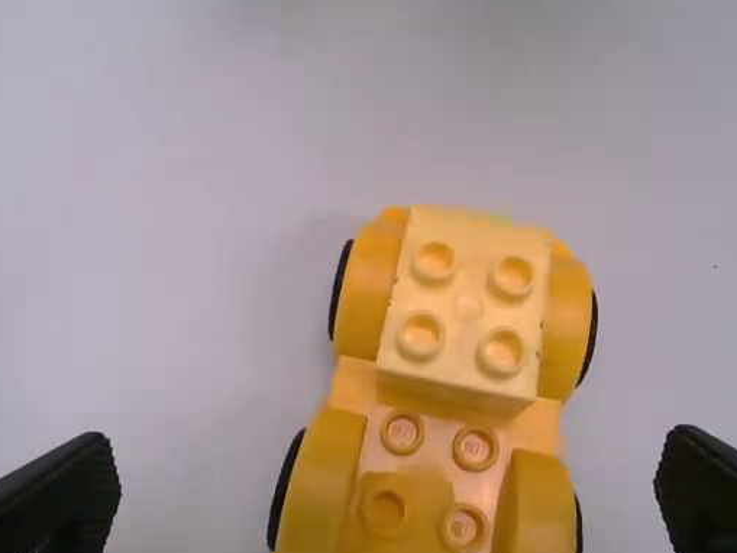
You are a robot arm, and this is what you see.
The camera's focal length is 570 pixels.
How far does the spot at (702, 197) lie from the point of view of this shot?
16.8 cm
Tell me how far into the scene the spot at (354, 498) sits, measured from the camera.
11.4 cm
What's the depth of the spot at (607, 62) in this frame?
19.0 cm
Along the viewing direction, how far away is the spot at (97, 84)?
18.8 cm
Is the spot at (25, 47) set back farther from the camera than the spot at (181, 348)? Reply YES or NO.
YES
